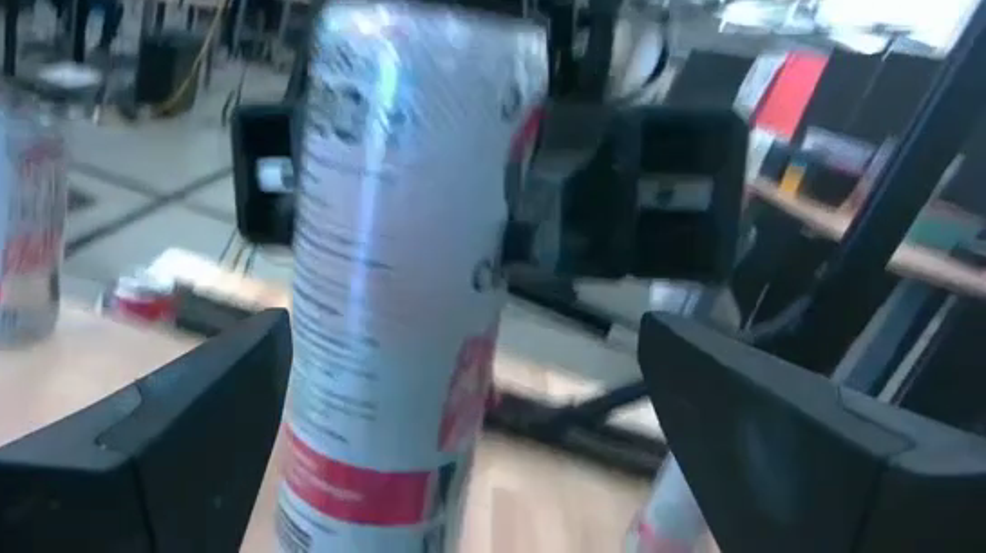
Query: If the tall white can seen at (x=427, y=73) were slid straight toward the silver can seen at (x=13, y=147), would it move right or left across the image?
Result: Left
Query: Suppose a pointer is wrongly resting on the silver can seen at (x=13, y=147) instead of the tall white can seen at (x=427, y=73). To fix it, should it slide right or left in the picture?
Result: Right
Query: Pulled directly away from the camera, would the silver can seen at (x=13, y=147) lead the way ahead of the tall white can seen at (x=427, y=73)?
Result: Yes
Query: By the rule that equal-sized things look smaller with distance, which of two equal-sized objects at these positions would seem largest, the tall white can seen at (x=427, y=73) or the silver can seen at (x=13, y=147)?
Result: The tall white can
